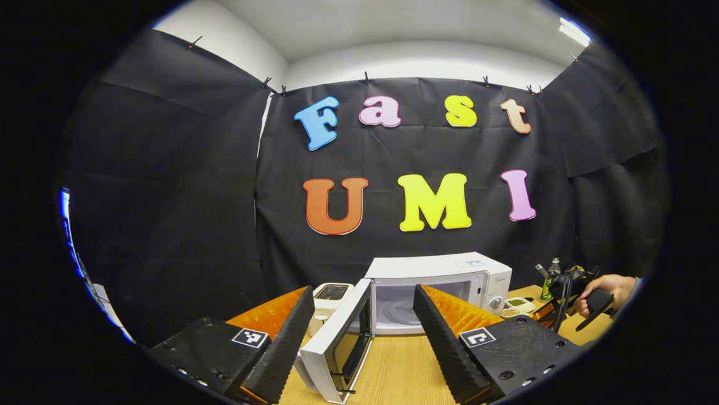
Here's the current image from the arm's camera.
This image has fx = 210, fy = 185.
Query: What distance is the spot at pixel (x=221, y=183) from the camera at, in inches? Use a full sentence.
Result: The estimated depth of the spot at pixel (x=221, y=183) from the camera is 28.7 in.
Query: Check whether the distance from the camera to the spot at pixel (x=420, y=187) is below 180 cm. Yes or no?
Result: yes
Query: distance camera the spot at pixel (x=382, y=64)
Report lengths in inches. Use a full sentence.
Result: The spot at pixel (x=382, y=64) has a depth from the camera of 51.6 in.
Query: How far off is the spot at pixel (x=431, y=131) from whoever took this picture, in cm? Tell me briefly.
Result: The spot at pixel (x=431, y=131) sits 90.6 cm from the camera.
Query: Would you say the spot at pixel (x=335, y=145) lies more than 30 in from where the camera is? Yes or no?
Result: yes
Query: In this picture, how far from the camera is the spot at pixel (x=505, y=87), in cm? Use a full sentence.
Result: The distance between the lens and the spot at pixel (x=505, y=87) is 84.3 cm.
